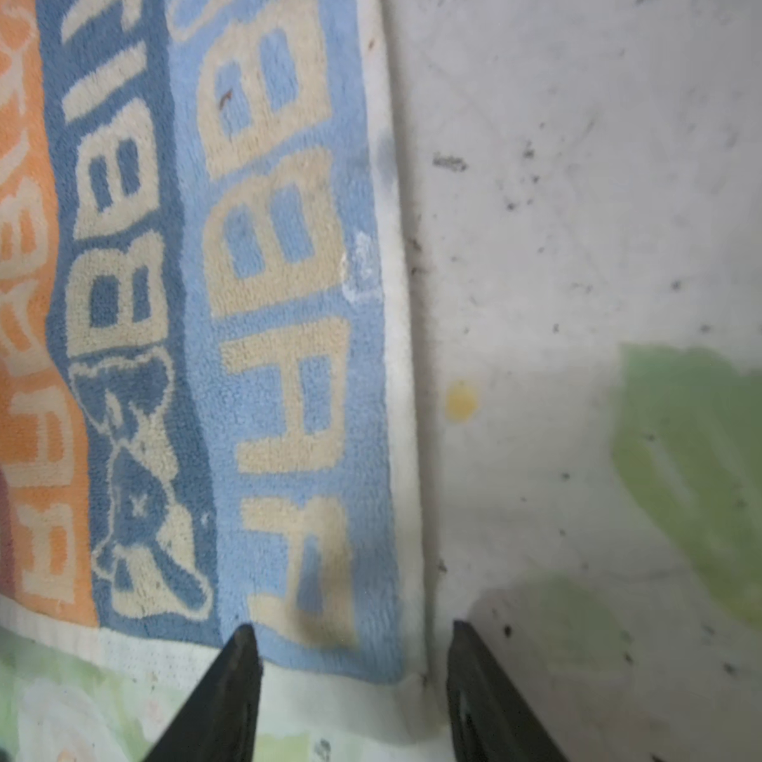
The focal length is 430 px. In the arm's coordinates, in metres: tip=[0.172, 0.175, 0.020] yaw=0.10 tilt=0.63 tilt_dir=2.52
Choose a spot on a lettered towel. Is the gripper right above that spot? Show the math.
Lettered towel: at (159, 279)
Where the gripper would land: (371, 619)
Gap right in the picture ≈ -0.072 m
Gap up in the picture ≈ 0.084 m
Picture right, in the arm's axes = (cos(yaw), sin(yaw)) = (cos(0.10), sin(0.10)) = (0.995, 0.100)
Picture up, in the arm's axes = (-sin(yaw), cos(yaw)) = (-0.100, 0.995)
Move = gap right * picture right + gap up * picture up = -0.072 * (0.995, 0.100) + 0.084 * (-0.100, 0.995) = (-0.080, 0.076) m
New position = tip + move = (0.172, 0.175) + (-0.080, 0.076) = (0.092, 0.251) m
Length of the move = sqrt((-0.080)^2 + 0.076^2) = 0.110 m
Lined up (within 0.02 m)? 0.110 >= 0.02, so no
